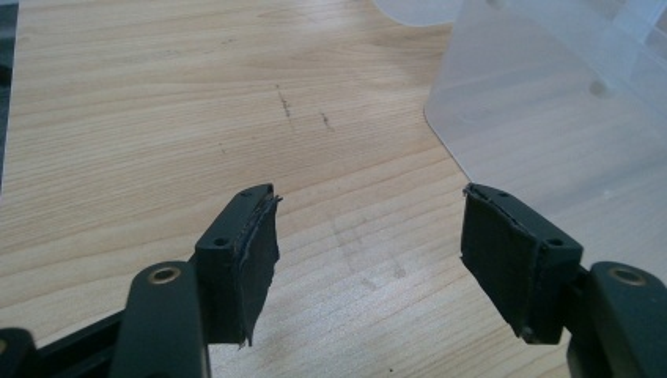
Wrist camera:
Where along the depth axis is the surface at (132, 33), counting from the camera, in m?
0.239
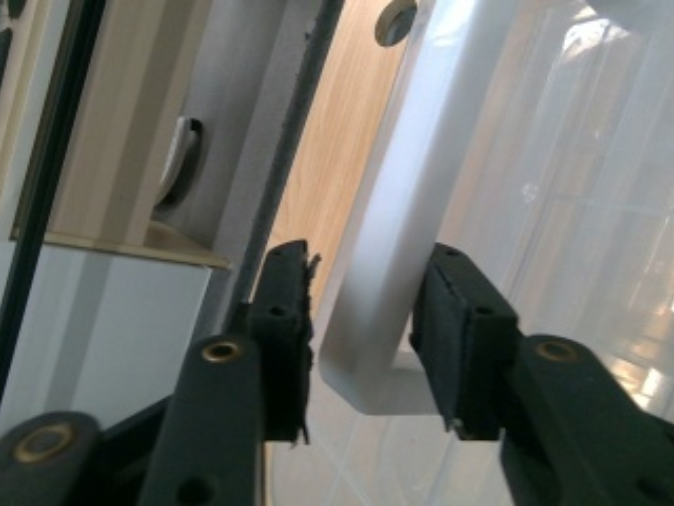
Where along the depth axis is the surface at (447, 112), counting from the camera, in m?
0.092
